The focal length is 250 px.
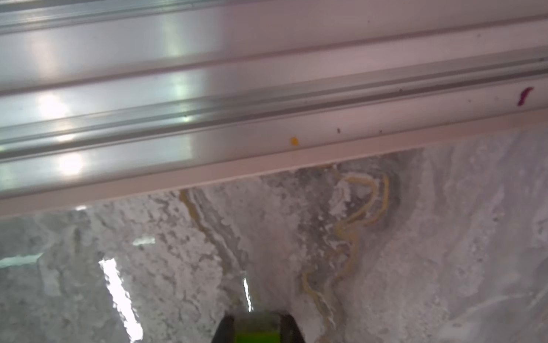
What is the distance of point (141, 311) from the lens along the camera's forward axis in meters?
0.083

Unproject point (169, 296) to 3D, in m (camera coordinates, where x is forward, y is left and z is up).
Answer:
(0.083, 0.037, -0.041)

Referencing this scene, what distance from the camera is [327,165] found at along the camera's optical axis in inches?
3.13

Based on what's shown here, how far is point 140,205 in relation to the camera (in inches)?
2.82

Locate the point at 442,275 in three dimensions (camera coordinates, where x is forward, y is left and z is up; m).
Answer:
(0.103, -0.068, -0.039)

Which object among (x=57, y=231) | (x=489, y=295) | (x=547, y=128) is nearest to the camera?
(x=57, y=231)

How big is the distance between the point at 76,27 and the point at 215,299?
0.105m

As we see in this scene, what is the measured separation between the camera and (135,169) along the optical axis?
0.278 ft

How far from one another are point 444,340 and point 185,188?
13.3 cm

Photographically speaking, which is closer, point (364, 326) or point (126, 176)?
point (126, 176)

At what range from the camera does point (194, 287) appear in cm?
8.3

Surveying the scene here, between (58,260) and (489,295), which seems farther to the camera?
(489,295)

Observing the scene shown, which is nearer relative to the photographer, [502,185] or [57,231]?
[57,231]

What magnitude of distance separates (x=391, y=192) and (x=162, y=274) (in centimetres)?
8.2

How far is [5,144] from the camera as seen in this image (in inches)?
2.99

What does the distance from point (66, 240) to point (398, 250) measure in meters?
0.113

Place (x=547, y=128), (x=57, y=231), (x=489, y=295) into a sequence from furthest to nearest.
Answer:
1. (x=489, y=295)
2. (x=547, y=128)
3. (x=57, y=231)

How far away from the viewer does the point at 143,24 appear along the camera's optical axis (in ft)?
0.306

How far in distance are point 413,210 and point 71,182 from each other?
0.120 meters

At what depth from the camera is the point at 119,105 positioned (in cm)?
8.1

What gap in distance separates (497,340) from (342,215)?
0.371 ft

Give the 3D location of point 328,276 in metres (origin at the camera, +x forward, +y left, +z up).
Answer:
(0.093, -0.020, -0.037)

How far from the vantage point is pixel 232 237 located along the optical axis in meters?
0.080
